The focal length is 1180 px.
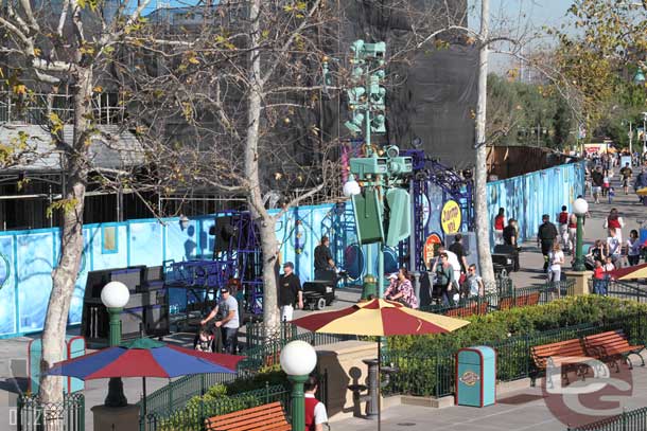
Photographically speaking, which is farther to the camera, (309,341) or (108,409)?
(309,341)

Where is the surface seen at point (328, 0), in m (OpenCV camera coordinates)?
(0.12, -5.24, 28.78)

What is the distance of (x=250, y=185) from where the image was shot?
21422 millimetres

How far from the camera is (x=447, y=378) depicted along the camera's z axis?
18.4 meters

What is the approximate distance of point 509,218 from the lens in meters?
40.7

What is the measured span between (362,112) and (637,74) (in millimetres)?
11461

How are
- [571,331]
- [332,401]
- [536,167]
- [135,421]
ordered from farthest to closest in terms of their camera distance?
1. [536,167]
2. [571,331]
3. [332,401]
4. [135,421]

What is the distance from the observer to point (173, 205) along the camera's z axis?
37281 mm

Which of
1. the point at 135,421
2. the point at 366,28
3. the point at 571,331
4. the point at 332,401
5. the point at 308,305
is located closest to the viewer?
the point at 135,421

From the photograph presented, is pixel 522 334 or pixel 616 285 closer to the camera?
pixel 522 334

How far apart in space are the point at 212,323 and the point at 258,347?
3754 millimetres

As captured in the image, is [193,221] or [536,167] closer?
[193,221]

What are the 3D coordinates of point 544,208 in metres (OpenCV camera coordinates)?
(8.54, -0.29, 45.69)

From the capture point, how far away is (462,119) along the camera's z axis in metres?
46.1

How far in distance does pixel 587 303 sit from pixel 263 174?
11962 mm

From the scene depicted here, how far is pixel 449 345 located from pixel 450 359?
1.04m

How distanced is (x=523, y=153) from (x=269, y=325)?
146 ft

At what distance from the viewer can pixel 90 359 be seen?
13609 mm

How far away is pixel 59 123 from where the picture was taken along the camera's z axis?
14.0 m

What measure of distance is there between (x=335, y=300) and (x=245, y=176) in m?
8.59

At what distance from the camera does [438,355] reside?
18.2 metres

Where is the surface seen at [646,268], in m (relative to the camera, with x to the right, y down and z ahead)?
(5.78, 0.95, 21.17)

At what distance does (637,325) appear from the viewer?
22.3 metres
